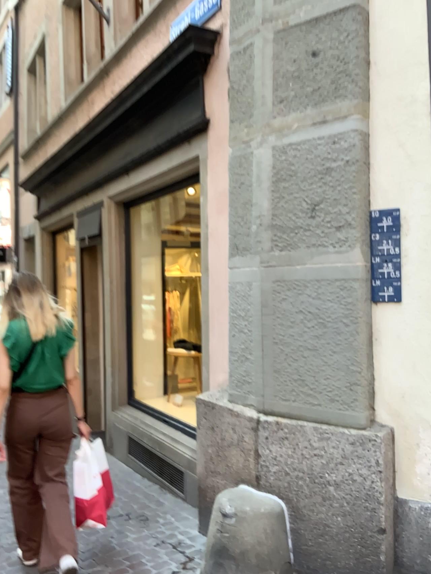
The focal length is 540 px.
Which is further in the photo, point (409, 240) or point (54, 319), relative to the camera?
point (54, 319)

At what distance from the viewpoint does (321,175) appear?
2668 millimetres

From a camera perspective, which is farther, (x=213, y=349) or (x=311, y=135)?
(x=213, y=349)

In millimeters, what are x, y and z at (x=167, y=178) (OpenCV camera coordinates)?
(-377, -868, 4287)

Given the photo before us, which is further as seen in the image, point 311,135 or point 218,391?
point 218,391

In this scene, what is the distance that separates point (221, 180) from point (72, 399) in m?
1.52

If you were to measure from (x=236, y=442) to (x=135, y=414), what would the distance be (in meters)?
2.09

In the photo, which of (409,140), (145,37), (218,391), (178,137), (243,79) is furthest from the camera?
(145,37)

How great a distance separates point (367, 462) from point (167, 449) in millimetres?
2052

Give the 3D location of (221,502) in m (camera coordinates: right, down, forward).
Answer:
(0.03, 1.06, 2.69)

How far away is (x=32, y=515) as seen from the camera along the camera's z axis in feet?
9.57

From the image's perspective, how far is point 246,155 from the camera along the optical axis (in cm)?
305

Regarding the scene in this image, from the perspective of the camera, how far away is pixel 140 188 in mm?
4670

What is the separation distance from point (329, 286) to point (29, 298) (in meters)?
1.58

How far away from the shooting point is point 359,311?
2576 millimetres

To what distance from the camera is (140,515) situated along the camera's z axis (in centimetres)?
360

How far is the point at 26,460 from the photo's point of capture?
2933 mm

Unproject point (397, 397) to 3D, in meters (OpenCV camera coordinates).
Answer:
(0.87, 0.53, 2.60)

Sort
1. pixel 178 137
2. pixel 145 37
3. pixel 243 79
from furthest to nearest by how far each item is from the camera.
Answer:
pixel 145 37 → pixel 178 137 → pixel 243 79

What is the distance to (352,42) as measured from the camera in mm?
2575

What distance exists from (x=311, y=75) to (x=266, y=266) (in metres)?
1.00

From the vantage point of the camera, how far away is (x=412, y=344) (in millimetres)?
2543

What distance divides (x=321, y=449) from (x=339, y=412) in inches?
7.9
